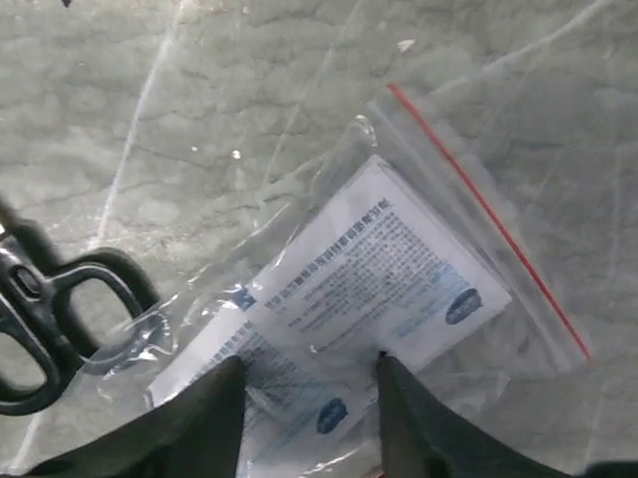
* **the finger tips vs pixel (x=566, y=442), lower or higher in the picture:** higher
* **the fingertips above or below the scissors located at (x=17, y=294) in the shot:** below
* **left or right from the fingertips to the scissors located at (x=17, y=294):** left
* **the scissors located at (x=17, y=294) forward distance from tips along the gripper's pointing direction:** 1.3cm
